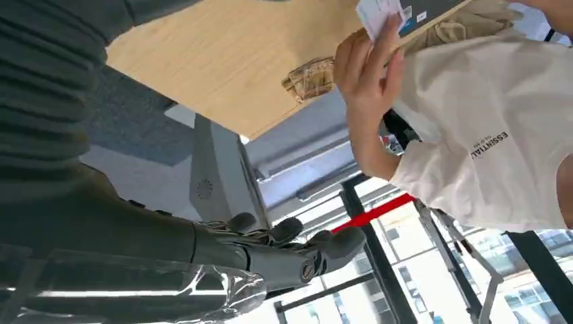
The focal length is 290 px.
Seen from the camera, the spot at pixel column 346, row 30 lies at a depth of 446 mm.
Measured from the camera, the farther of the spot at pixel column 215, row 177 and the spot at pixel column 305, row 219 is the spot at pixel column 305, row 219.
The image puts the spot at pixel column 353, row 25 at a depth of 444 mm.
The direct distance between the spot at pixel column 305, row 219 and the spot at pixel column 215, row 177 works out to 2320 mm.
